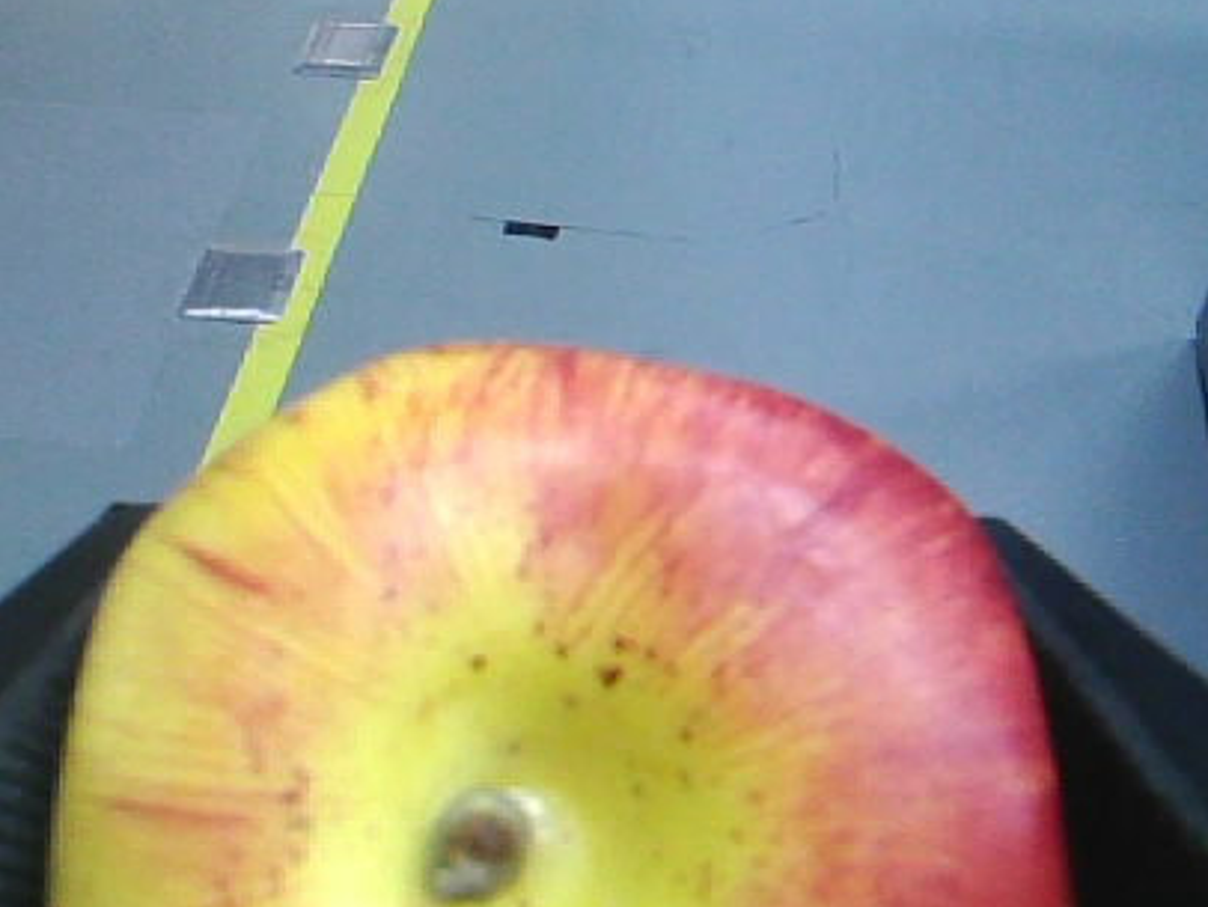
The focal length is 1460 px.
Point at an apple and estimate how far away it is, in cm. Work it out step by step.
Pixel: (599, 569)
Edges: (78, 678), (1036, 678)
Size in the image = 1036 - 78 = 958 px
Real size ≈ 6.0 cm
Distance from the camera = focal length × real size / size in the image = 1460 × 6.0 / 958 = 9.1 cm
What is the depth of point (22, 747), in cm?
8.6
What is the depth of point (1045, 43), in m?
1.922
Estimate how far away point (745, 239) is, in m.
1.703
